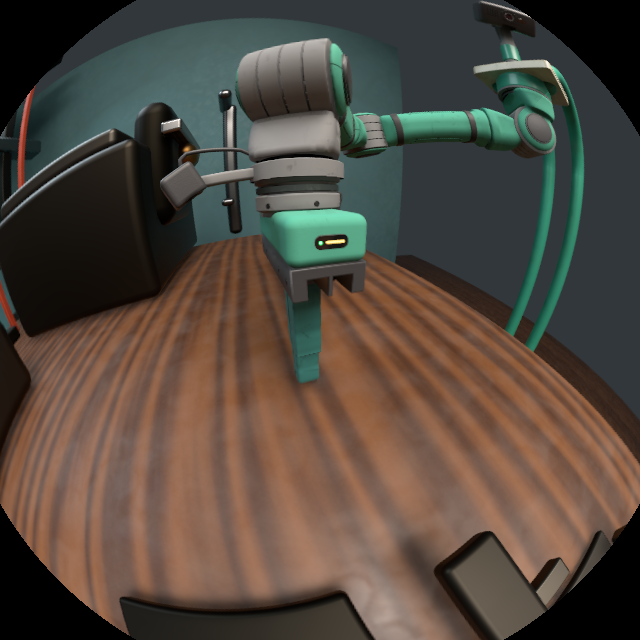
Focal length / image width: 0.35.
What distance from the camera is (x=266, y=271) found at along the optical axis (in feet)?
1.848

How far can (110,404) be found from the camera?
188 millimetres

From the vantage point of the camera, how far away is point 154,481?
0.127 meters

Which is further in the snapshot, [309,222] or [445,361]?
[445,361]

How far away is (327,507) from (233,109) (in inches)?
60.16

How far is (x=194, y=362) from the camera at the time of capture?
27.2cm

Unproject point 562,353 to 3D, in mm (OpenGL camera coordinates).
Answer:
(2451, -339, -1258)

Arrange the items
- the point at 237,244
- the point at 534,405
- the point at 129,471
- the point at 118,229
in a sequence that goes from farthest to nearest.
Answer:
the point at 237,244
the point at 118,229
the point at 534,405
the point at 129,471

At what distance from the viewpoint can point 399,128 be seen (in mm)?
319

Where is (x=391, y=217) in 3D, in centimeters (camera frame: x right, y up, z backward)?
(79.0, 113.3, -219.4)

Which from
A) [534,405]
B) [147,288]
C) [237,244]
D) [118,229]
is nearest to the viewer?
[534,405]

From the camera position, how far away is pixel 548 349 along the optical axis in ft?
4.392

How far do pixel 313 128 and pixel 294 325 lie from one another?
153mm

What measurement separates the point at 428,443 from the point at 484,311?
244.3cm

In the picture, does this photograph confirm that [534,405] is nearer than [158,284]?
Yes

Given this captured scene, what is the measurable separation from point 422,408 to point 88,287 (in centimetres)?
73.2

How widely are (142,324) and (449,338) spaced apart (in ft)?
1.869

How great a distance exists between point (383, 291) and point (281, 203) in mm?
363

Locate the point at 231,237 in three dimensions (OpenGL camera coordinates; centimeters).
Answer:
(-77.4, 72.2, -175.0)

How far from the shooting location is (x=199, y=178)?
10.3 cm

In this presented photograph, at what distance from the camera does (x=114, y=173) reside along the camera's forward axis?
0.255 metres

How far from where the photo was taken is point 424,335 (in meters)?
0.321
